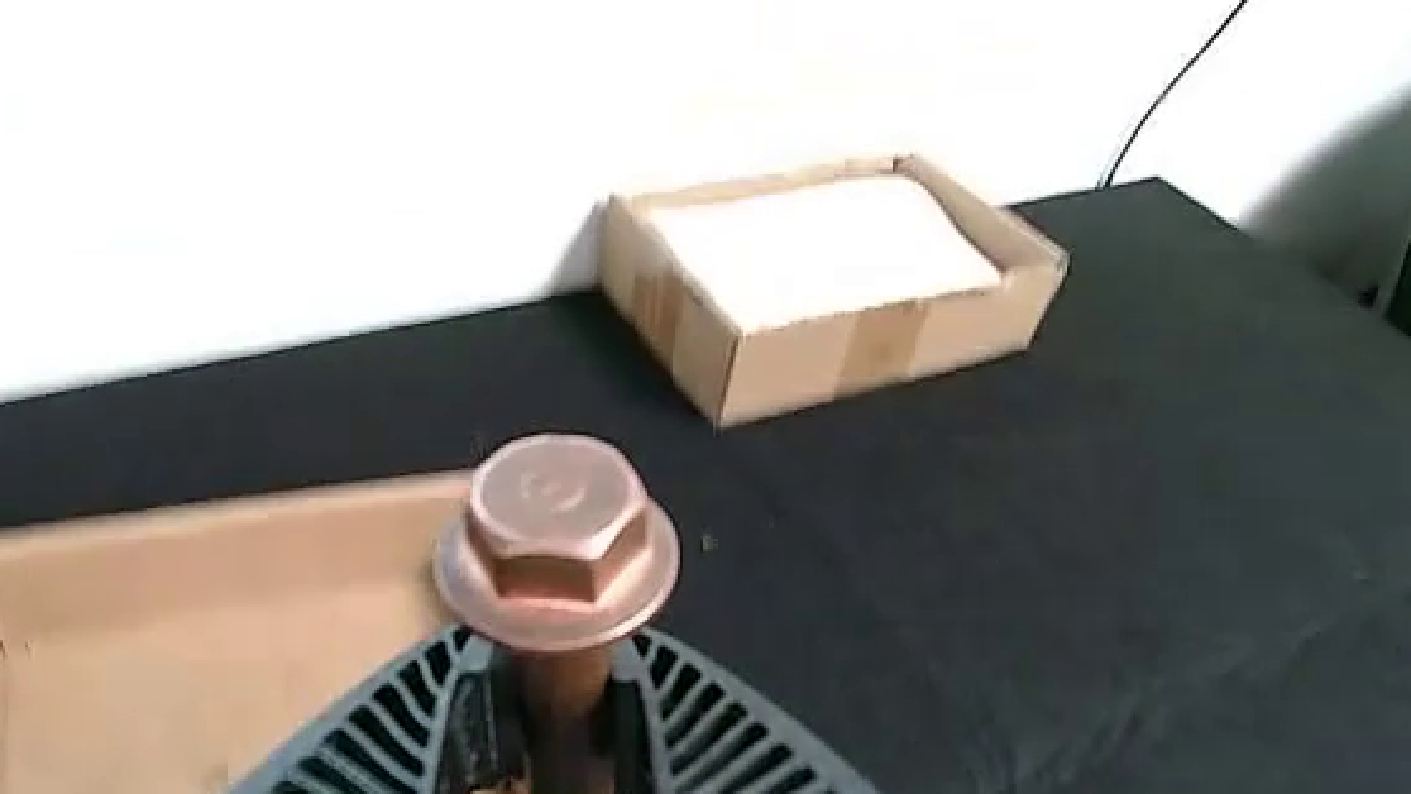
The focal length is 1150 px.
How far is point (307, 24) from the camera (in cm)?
37.4
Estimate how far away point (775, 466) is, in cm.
44.9
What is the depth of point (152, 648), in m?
0.331
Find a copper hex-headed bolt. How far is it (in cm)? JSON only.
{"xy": [557, 560], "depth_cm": 9.9}
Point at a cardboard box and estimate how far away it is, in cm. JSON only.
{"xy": [737, 375], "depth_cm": 43.4}
